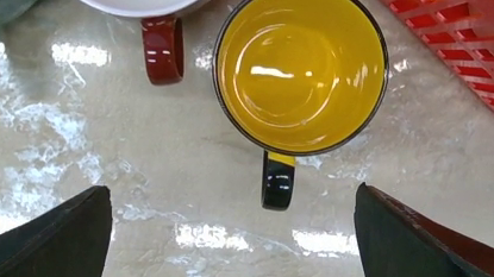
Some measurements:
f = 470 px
Suppose the yellow mug and the handle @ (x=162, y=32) switched positions. On which side of the handle would the yellow mug then be, left or right?
A. right
B. left
B
Counting objects from the left edge of the photo, would the handle be counted before the yellow mug?
A. yes
B. no
A
